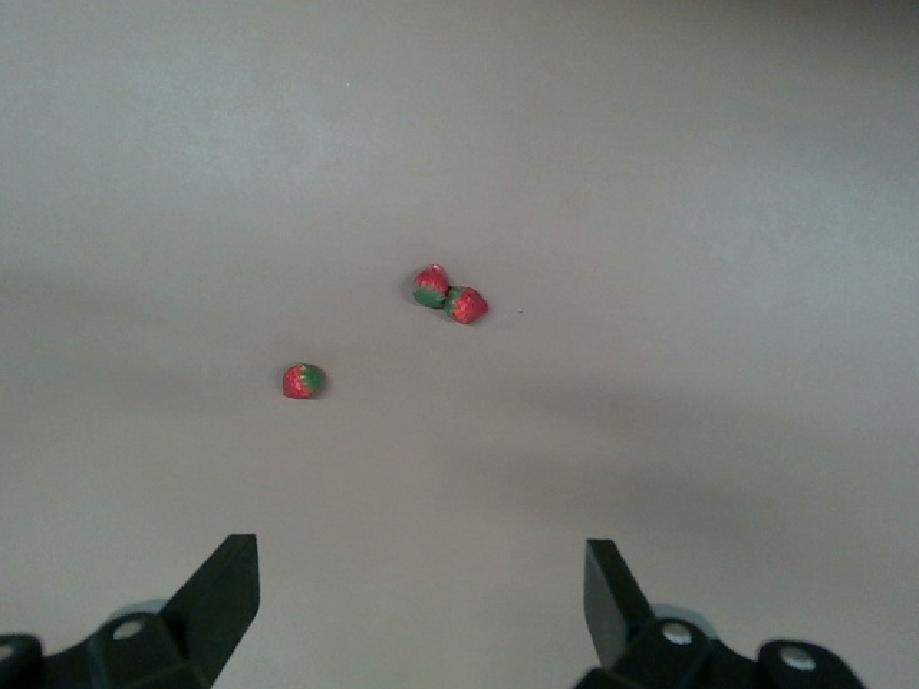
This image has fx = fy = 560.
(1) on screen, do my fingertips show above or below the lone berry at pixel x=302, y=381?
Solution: below
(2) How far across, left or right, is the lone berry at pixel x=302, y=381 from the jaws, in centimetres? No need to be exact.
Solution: 13 cm to the left
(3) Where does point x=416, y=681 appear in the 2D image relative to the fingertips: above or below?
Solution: below
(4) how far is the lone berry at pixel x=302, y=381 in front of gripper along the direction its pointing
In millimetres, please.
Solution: 332 mm
